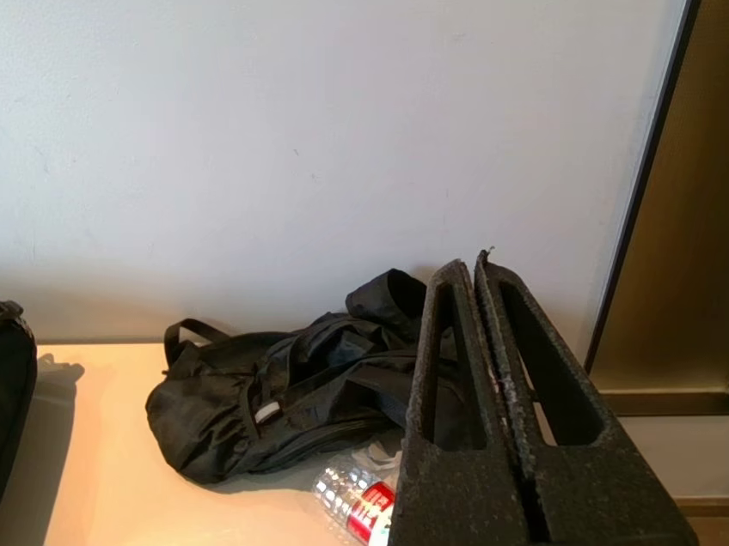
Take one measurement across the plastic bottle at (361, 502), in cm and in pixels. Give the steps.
Actual span ≈ 7.1 cm
Endpoints: (342, 526), (382, 479)
Apparent span = sqrt((382 - 342)^2 + (526 - 479)^2) = 62 px
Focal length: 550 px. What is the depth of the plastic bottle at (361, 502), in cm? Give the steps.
Depth = focal length * actual span / apparent span = 550 * 7.1 / 62 = 63.0 cm
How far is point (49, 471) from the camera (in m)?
0.723
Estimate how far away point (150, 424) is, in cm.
70.8
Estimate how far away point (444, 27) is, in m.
0.506
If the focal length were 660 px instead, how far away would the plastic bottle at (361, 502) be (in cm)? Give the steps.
Depth = focal length * actual span / apparent span = 660 * 7.1 / 62 = 75.6 cm
